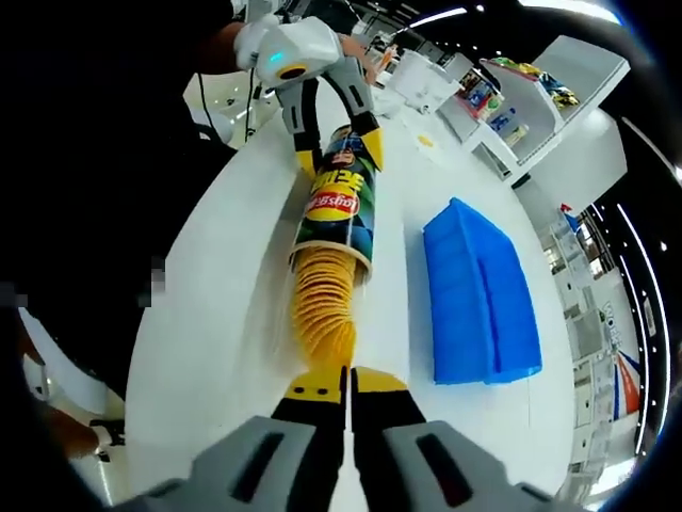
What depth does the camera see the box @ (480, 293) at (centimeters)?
About 18.8cm.
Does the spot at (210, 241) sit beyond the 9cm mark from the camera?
Yes.
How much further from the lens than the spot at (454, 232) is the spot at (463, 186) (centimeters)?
About 28.3cm.
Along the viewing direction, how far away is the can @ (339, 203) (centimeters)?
About 17.1cm.
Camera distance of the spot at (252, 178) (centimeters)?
About 22.4cm.
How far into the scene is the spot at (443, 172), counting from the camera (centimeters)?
About 50.7cm.
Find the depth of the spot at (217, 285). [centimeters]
About 15.8cm.
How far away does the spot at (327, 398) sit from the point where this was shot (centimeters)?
About 7.4cm.
